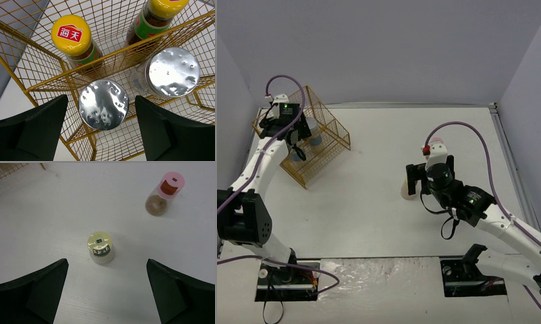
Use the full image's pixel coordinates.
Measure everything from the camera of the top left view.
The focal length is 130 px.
Q: gripper aperture needed for the silver-lidded bottle at x=103, y=104? Give it in m. Number only.
A: 0.056
Q: Depth of the silver-lidded bottle at x=103, y=104 from the viewer? Give it in m. Number only.
A: 0.142
